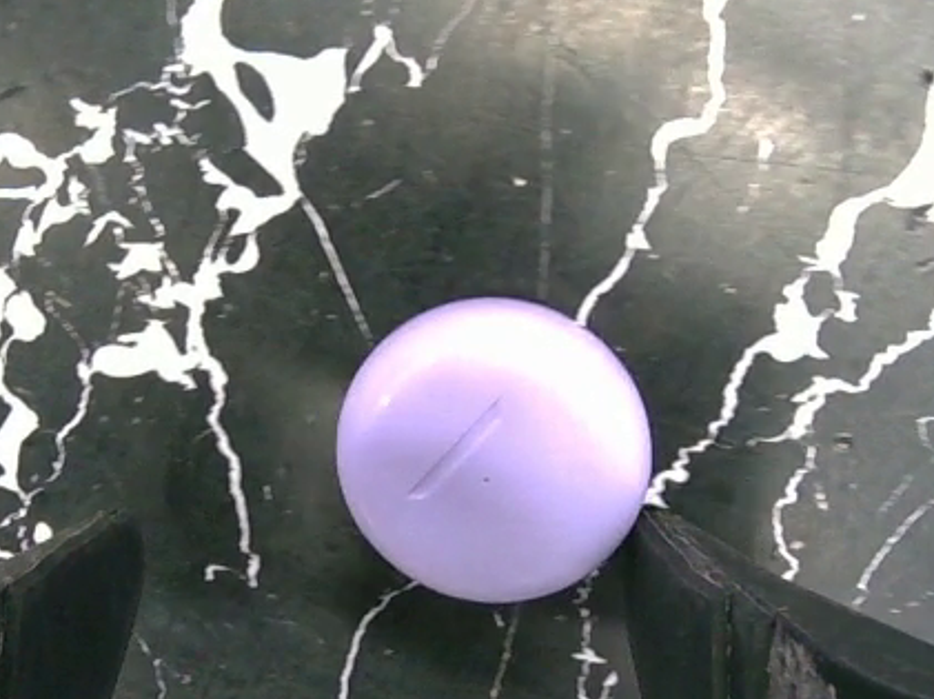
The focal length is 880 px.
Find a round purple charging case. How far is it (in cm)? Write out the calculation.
Position in the image: (493, 424)
Edge pixels: (363, 364), (622, 536)
Apparent size = √((622 - 363)² + (536 - 364)²) = 311 px
True size ≈ 4.8 cm
Distance = focal length × true size / apparent size = 880 × 4.8 / 311 = 13.6 cm
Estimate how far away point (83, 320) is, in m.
0.15
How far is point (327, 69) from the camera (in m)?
0.14
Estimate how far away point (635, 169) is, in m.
0.13
